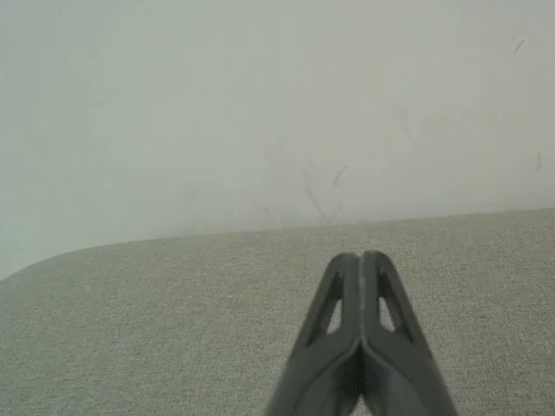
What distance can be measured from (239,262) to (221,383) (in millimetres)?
140

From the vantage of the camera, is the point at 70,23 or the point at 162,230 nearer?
the point at 70,23

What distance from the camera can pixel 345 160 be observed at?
1.878ft

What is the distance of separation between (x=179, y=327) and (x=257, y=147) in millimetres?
271

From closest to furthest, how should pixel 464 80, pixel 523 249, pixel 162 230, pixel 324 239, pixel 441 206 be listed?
pixel 523 249 → pixel 324 239 → pixel 464 80 → pixel 441 206 → pixel 162 230

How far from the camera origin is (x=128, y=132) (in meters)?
0.60

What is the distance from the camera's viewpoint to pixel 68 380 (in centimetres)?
34.1

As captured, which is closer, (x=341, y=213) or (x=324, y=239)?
(x=324, y=239)

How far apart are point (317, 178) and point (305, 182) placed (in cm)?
1.5

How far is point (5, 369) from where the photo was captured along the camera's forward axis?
369 millimetres

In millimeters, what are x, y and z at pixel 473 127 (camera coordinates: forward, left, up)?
(520, -213, 88)

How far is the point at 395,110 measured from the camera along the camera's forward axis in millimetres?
527

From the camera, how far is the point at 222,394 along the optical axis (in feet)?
0.96

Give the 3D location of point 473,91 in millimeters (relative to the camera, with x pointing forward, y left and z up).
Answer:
(497, -204, 123)

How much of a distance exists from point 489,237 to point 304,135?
0.26 meters

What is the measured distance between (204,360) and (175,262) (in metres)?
0.15

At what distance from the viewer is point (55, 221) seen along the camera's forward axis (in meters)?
0.70

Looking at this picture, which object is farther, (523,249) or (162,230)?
(162,230)

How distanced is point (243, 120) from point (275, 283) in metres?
0.24

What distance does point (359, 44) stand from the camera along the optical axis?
1.631ft

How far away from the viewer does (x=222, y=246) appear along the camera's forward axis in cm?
46.7

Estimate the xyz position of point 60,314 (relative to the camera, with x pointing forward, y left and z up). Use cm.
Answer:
(41.9, 16.1, -8.1)

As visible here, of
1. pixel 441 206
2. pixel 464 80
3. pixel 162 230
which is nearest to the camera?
pixel 464 80
